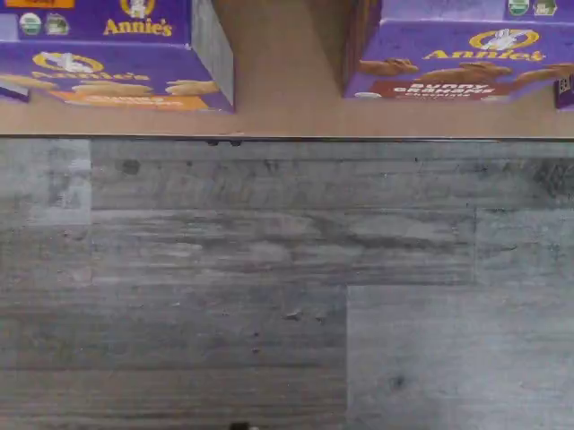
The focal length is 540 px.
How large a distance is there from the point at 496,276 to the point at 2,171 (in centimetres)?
49.0

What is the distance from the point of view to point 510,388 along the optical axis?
0.54 metres

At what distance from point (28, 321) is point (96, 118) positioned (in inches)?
8.66

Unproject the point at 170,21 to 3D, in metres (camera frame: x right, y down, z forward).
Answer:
(-0.058, -0.095, 0.253)

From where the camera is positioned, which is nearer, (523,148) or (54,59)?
(54,59)

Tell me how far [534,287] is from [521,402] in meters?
0.12

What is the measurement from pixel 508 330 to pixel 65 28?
0.47 metres

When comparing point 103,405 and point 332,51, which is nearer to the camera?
point 332,51

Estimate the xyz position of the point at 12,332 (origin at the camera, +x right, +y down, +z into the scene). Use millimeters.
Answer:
(-277, 106, 533)

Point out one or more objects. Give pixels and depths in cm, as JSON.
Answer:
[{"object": "grey plank floor", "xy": [287, 296], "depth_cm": 53.1}, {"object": "purple box", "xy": [453, 63], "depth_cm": 32.4}]

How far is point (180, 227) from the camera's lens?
528mm

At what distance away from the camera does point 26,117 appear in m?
0.45

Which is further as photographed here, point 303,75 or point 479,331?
point 479,331

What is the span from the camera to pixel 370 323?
0.53m

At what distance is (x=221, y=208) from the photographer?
1.731 feet

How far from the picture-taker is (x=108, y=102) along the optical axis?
0.41 meters

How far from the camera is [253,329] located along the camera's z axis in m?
0.53

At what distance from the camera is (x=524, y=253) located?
529 mm
